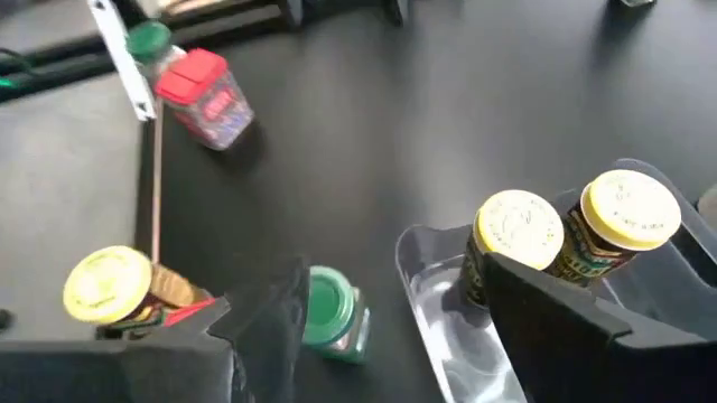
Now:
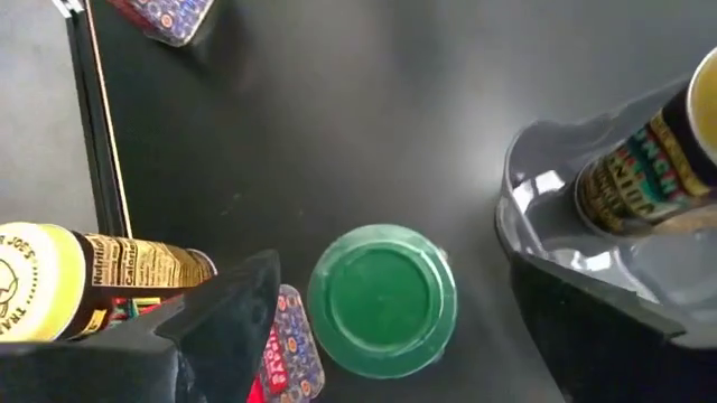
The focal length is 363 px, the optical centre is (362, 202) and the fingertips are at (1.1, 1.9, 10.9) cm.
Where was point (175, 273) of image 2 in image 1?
[187, 298]
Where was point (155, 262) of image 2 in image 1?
[179, 287]
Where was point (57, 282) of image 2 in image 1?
[136, 283]
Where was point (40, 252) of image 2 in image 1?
[131, 264]
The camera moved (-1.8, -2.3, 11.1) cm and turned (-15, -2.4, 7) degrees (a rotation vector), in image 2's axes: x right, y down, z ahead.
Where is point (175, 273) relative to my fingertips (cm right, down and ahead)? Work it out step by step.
Same point in image 1: (187, 298)
Lens distortion: small
With the camera's turn undone = (187, 298) rotated by (15, 2.4, -7) degrees = (218, 219)
Shift in y = 219 - 273 = -54 px
Pixels from centre = 219 - 202 = 17 px
Depth = (focal length * move down - pixels from centre * move ahead) / shift = (363 * (-2.3) - 17 * 11.1) / (-54) = (-834.9 - 188.7) / (-54) = -1023.6 / (-54) = 19.0 cm
Right of the camera = (x - centre x) * depth / focal length = (175 - 362) * 19.0 / 363 = -9.8 cm
Down from the camera = (y - centre y) * depth / focal length = (273 - 202) * 19.0 / 363 = 3.7 cm
Offset = (right, down, depth) - fingertips = (-9.8, 3.7, 19.0) - (1.1, 1.9, 10.9) = (-10.9, 1.8, 8.1) cm
Is that point where the fingertips would close? no
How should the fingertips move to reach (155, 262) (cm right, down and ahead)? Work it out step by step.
Same point in image 1: (179, 287)
Lens distortion: small
With the camera's turn undone = (179, 287) rotated by (15, 2.4, -7) degrees = (209, 210)
Shift in x = 209 - 155 = 54 px
Pixels from centre = 209 - 362 = -153 px
Depth = (focal length * move right - pixels from centre * move ahead) / shift = (363 * (-1.8) - (-153) * 11.1) / 54 = (-653.4 - (-1698.3)) / 54 = 1044.9 / 54 = 19.4 cm
Right of the camera = (x - centre x) * depth / focal length = (155 - 362) * 19.4 / 363 = -11.1 cm
Down from the camera = (y - centre y) * depth / focal length = (262 - 202) * 19.4 / 363 = 3.2 cm
Offset = (right, down, depth) - fingertips = (-11.1, 3.2, 19.4) - (1.1, 1.9, 10.9) = (-12.2, 1.3, 8.5) cm
Is that point where the fingertips would close? no
